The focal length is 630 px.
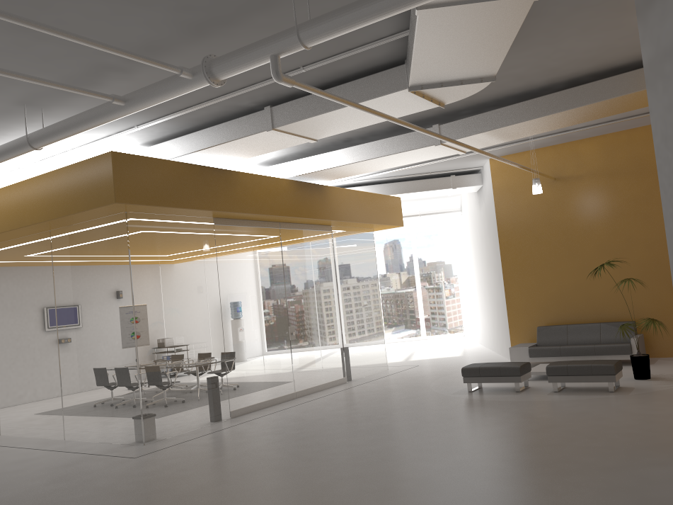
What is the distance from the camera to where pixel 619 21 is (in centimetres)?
693

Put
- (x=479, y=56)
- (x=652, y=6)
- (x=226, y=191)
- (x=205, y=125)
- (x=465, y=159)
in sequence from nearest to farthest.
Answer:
(x=652, y=6) → (x=479, y=56) → (x=205, y=125) → (x=226, y=191) → (x=465, y=159)

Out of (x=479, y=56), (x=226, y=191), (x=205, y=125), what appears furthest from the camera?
(x=226, y=191)

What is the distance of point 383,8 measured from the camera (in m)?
4.94

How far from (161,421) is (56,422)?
2.07 m

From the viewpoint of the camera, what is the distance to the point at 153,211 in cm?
918

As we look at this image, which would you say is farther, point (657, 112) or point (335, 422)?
point (335, 422)

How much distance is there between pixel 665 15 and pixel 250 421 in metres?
7.65

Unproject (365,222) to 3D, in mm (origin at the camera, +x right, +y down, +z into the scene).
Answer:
(622, -636, 13424)

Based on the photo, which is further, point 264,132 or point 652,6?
point 264,132

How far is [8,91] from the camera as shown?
728 cm

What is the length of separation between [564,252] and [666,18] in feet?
26.9

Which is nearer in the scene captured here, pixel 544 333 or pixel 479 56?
pixel 479 56

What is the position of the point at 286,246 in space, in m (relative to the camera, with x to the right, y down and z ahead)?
(-0.95, -0.11, 11.90)

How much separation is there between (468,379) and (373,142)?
426 cm

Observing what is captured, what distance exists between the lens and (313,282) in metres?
12.5

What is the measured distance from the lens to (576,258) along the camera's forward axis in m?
12.9

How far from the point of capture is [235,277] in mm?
10660

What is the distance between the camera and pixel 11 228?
380 inches

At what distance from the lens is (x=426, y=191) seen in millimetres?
15211

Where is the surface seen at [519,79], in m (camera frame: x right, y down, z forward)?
(2.52, -2.38, 8.62)

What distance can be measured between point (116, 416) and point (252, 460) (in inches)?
112

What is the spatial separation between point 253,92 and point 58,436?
20.3 feet
